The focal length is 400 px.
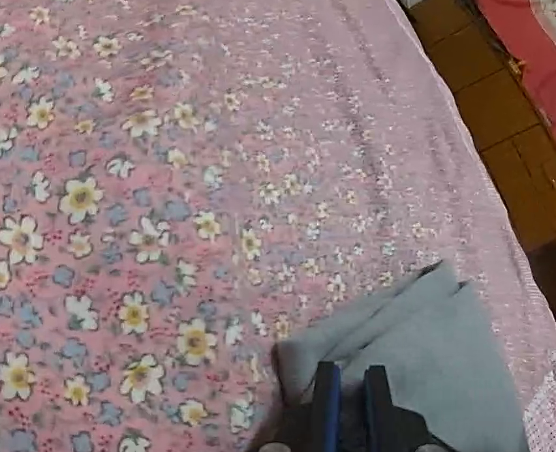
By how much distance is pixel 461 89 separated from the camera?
2145mm

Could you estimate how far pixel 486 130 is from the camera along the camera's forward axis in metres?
2.013

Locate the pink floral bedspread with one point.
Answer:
[71,121]

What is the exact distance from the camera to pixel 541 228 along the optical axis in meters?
1.740

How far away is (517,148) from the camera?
1.892 m

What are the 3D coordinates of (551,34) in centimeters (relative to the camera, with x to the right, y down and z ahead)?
(166.0, -130.6, 190.9)

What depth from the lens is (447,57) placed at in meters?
2.232

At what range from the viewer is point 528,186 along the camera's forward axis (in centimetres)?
181.5

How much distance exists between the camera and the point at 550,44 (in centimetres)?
190.9

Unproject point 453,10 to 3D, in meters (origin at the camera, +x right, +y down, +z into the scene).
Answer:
(1.100, -1.502, 2.237)

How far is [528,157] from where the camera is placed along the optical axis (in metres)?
1.842
